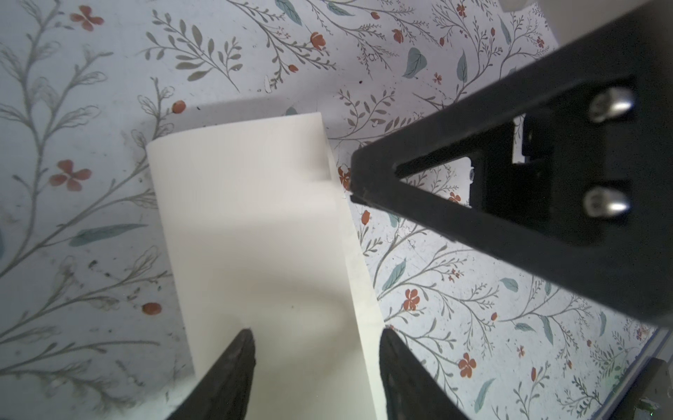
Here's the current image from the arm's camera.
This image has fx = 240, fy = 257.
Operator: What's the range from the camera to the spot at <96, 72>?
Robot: The camera is 11.7 centimetres from the spot at <96, 72>.
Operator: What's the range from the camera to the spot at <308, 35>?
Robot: The camera is 16.5 centimetres from the spot at <308, 35>.
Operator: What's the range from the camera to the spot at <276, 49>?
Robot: The camera is 15.5 centimetres from the spot at <276, 49>.
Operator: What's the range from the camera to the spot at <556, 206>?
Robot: The camera is 6.6 centimetres from the spot at <556, 206>.
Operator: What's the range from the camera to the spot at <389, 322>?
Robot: The camera is 16.4 centimetres from the spot at <389, 322>.
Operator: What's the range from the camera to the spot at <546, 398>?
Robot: The camera is 21.8 centimetres from the spot at <546, 398>.
